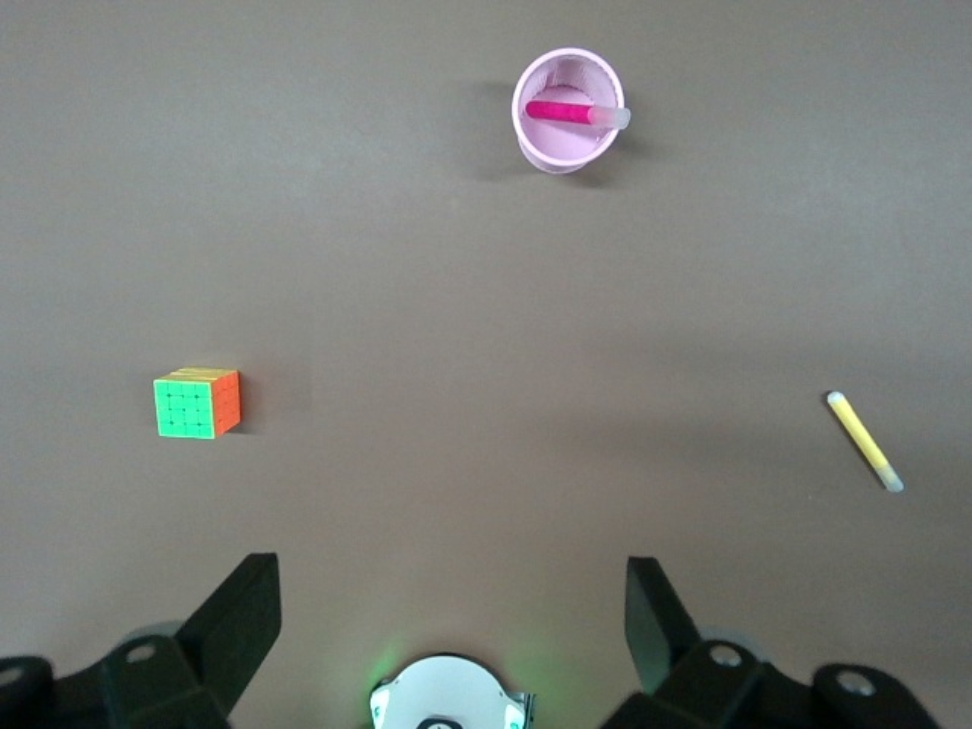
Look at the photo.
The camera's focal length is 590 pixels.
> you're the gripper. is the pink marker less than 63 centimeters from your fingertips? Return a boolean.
True
